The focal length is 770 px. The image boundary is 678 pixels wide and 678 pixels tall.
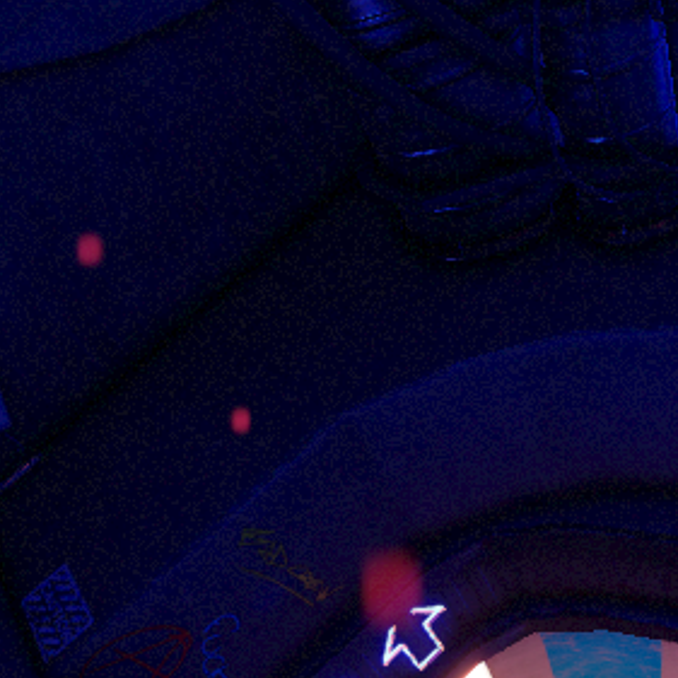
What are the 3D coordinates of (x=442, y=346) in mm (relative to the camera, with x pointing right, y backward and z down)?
(913, -7869, 78)

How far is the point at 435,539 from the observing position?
30.9 feet

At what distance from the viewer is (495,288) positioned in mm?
8145

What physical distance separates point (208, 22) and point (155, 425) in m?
4.52

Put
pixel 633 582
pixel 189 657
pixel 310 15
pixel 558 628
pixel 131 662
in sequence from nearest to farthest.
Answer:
1. pixel 310 15
2. pixel 131 662
3. pixel 189 657
4. pixel 633 582
5. pixel 558 628

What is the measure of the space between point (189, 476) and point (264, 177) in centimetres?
391

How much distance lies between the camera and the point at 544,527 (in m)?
9.12

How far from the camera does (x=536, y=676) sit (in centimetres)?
1346

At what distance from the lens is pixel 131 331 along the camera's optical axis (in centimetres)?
930

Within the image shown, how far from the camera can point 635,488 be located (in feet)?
29.6

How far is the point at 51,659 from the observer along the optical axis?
22.6ft

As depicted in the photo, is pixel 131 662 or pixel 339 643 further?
pixel 339 643

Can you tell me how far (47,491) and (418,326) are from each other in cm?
457

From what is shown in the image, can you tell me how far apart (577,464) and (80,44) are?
264 inches

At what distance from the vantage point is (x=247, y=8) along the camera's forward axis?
864 centimetres

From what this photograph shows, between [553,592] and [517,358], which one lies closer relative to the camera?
[517,358]

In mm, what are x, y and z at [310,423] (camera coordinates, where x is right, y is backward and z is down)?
(-352, -7789, 847)

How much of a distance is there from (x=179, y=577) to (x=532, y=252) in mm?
4755

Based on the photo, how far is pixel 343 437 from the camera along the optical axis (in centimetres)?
789

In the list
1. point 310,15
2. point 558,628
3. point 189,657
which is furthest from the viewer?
point 558,628

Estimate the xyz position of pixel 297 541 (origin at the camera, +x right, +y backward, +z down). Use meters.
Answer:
(-0.49, -8.12, 2.12)

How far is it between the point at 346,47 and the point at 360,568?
5.66 metres

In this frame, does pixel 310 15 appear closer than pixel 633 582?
Yes
